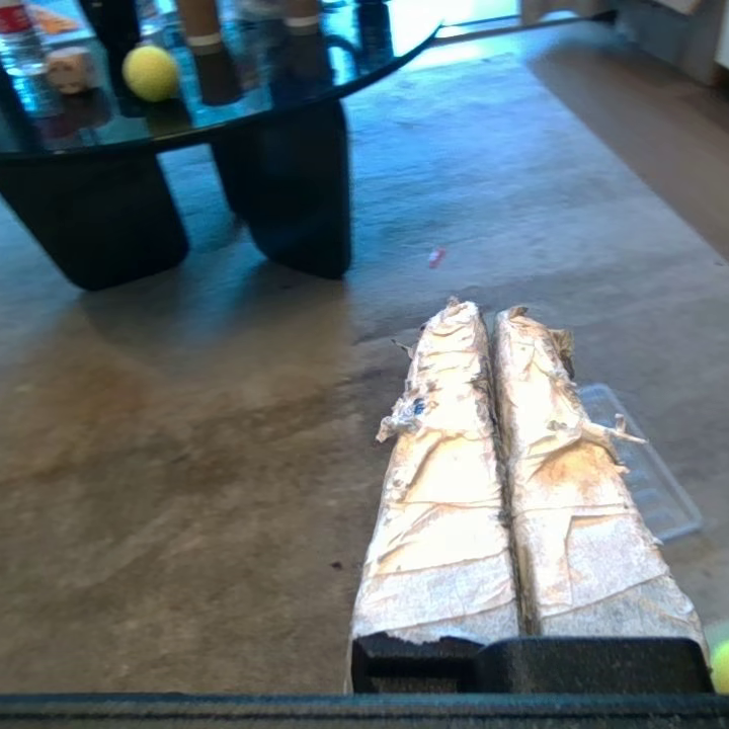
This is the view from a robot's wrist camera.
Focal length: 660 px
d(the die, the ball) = 16 cm
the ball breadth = 7 cm
